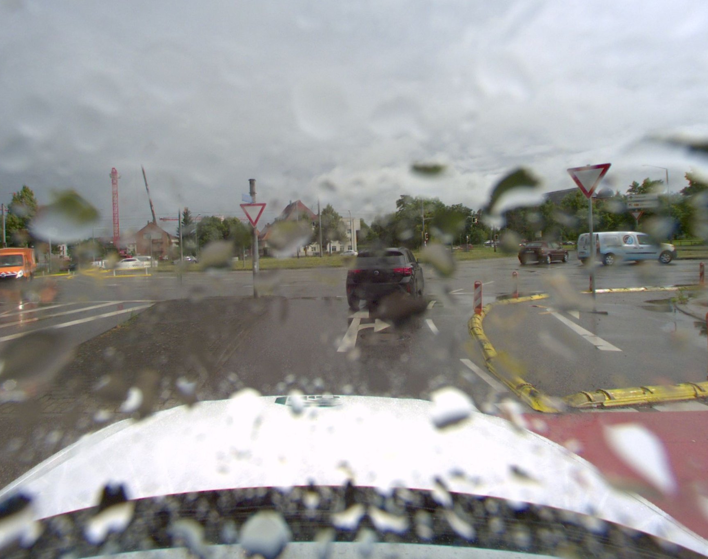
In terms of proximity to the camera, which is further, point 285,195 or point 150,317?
point 285,195

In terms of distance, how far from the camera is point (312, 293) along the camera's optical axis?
9947 mm

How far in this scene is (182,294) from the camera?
40.1 feet

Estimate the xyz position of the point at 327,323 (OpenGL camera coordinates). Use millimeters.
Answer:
(-603, -876, -8211)

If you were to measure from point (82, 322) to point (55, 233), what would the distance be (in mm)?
70513

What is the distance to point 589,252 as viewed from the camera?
23685 mm

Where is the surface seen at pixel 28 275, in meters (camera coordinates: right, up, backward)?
(-18.84, 0.18, -20.56)

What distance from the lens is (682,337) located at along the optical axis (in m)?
4.92

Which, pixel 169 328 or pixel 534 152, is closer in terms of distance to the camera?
pixel 169 328

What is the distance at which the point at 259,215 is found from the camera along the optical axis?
11.8 metres

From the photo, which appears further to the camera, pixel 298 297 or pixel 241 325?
pixel 298 297

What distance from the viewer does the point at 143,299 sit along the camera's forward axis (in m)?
13.6

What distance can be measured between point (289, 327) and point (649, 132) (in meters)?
8.33

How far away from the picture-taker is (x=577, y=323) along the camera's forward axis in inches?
317

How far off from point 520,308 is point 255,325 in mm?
5933

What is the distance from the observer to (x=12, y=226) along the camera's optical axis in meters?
57.6

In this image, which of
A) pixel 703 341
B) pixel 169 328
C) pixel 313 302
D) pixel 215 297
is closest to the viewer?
pixel 703 341

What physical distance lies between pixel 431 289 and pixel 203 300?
22.4ft

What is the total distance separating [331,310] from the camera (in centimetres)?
1002

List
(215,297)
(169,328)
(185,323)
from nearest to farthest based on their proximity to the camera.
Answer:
(169,328) < (185,323) < (215,297)

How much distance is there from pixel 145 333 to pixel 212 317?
5.80 feet

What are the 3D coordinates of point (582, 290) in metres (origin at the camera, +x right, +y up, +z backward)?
(6.55, -0.25, -12.72)

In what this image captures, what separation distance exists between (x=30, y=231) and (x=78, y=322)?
227 feet
